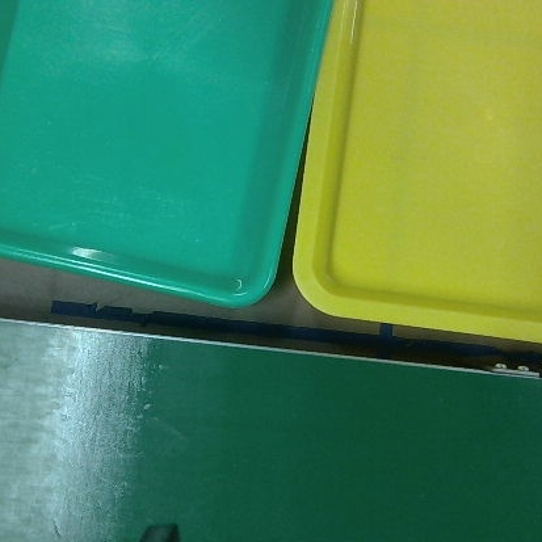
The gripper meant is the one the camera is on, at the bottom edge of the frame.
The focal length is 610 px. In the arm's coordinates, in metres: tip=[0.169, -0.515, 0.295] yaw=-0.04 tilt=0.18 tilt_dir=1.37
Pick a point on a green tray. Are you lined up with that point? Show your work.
Green tray: pixel (122, 138)
Spot straight below the gripper: (326, 431)
Error right in the image ~ -0.143 m
Error up in the image ~ 0.209 m
Image right, in the arm's axes = (cos(yaw), sin(yaw)) = (cos(-0.04), sin(-0.04)) = (0.999, -0.040)
Image up, in the arm's axes = (-sin(yaw), cos(yaw)) = (0.040, 0.999)
Move = error right * image right + error up * image up = -0.143 * (0.999, -0.040) + 0.209 * (0.040, 0.999) = (-0.134, 0.215) m
New position = tip + move = (0.169, -0.515) + (-0.134, 0.215) = (0.035, -0.300) m
Distance to move = sqrt((-0.134)**2 + 0.215**2) = 0.253 m
Lined up (within 0.02 m)? 0.253 >= 0.02, so no
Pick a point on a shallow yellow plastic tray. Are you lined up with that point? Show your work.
Shallow yellow plastic tray: pixel (492, 145)
Spot straight below the gripper: (326, 431)
Error right in the image ~ 0.130 m
Error up in the image ~ 0.202 m
Image right, in the arm's axes = (cos(yaw), sin(yaw)) = (cos(-0.04), sin(-0.04)) = (0.999, -0.040)
Image up, in the arm's axes = (-sin(yaw), cos(yaw)) = (0.040, 0.999)
Move = error right * image right + error up * image up = 0.130 * (0.999, -0.040) + 0.202 * (0.040, 0.999) = (0.138, 0.197) m
New position = tip + move = (0.169, -0.515) + (0.138, 0.197) = (0.307, -0.318) m
Distance to move = sqrt(0.138**2 + 0.197**2) = 0.241 m
Lined up (within 0.02 m)? 0.241 >= 0.02, so no
